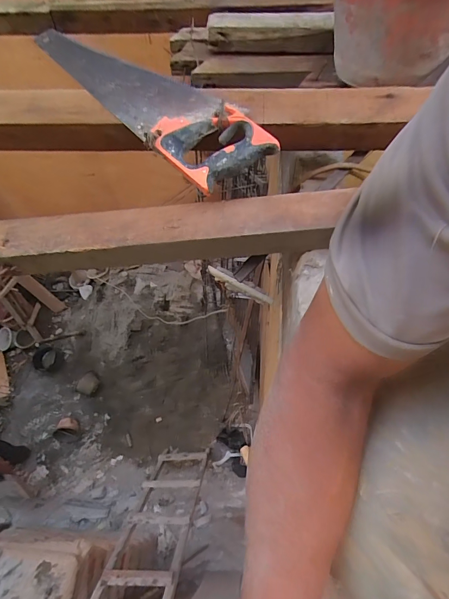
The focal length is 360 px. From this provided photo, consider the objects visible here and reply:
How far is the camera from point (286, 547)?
23.6cm

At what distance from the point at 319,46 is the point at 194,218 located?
481 millimetres

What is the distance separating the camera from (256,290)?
2.986 ft

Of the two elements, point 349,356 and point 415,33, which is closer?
point 349,356

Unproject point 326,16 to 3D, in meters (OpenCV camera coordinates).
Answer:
(0.192, -0.529, 0.668)

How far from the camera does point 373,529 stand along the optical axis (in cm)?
23.8

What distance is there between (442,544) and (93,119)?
23.63 inches

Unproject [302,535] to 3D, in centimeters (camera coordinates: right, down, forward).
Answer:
(5.0, 15.2, 23.1)

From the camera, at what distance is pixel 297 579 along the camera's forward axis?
0.752 feet

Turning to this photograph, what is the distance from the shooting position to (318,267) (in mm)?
495

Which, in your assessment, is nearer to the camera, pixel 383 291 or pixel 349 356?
pixel 383 291

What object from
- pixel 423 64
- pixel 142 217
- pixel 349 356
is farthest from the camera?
pixel 423 64

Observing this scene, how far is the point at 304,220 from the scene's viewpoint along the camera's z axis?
1.554 feet

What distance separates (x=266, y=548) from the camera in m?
0.25

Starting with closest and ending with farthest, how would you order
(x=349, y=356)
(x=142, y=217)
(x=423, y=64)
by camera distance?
(x=349, y=356) < (x=142, y=217) < (x=423, y=64)

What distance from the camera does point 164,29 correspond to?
832mm

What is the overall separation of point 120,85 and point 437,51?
48.0 centimetres

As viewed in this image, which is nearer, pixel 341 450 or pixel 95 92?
pixel 341 450

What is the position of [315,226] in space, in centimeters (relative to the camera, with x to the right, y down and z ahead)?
(12.0, -9.6, 47.0)

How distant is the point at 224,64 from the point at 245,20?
0.320ft

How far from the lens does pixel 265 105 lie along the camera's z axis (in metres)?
0.51

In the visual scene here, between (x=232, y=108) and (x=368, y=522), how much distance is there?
478mm

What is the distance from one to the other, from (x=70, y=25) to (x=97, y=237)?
67.4 centimetres
